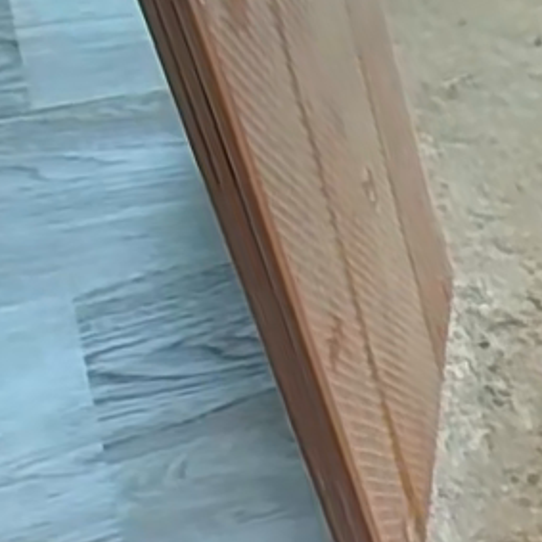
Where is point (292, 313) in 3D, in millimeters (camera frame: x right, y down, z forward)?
(10, 20, 508)

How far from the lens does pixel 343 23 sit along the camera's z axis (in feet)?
2.165

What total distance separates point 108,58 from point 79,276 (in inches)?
4.81

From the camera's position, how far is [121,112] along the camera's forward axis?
60.8 centimetres

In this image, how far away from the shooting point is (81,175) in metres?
0.603

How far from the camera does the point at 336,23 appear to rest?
2.110 ft

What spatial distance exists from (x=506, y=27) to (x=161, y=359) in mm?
1060

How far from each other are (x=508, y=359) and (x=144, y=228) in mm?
363

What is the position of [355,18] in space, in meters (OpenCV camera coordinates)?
(0.054, -0.161, 0.683)

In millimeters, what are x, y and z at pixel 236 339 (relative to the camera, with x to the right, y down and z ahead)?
(-20, 41, 643)

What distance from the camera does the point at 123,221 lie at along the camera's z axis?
0.611 m

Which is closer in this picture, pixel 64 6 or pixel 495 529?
pixel 64 6

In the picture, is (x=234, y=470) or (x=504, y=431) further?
(x=504, y=431)

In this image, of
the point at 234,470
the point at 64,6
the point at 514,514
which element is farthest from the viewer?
the point at 514,514

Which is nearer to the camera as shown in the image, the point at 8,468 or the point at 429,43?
the point at 8,468

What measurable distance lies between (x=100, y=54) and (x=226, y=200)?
0.174 meters

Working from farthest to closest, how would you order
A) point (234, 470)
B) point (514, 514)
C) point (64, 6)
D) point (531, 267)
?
point (531, 267) → point (514, 514) → point (234, 470) → point (64, 6)

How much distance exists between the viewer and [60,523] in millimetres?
609

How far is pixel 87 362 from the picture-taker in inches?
23.96

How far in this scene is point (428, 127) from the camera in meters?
1.208

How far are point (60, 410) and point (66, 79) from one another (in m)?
0.183

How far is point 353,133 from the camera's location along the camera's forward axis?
64.8cm

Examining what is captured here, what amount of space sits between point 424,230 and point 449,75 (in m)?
0.592
